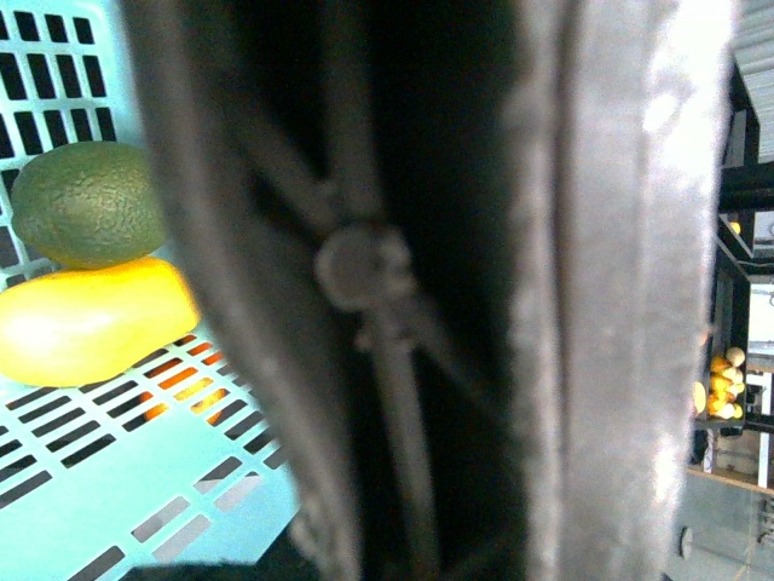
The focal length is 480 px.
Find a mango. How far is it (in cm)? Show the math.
Location: (91, 320)
Edges: (87, 270), (106, 380)
Apparent span = sqrt((106 - 87)^2 + (380 - 270)^2) = 112 px
Real span: about 5.7 cm
Depth = focal length * real span / apparent span = 480 * 5.7 / 112 = 24.4 cm
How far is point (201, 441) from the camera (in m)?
0.250
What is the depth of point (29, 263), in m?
0.269
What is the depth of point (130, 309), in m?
0.247
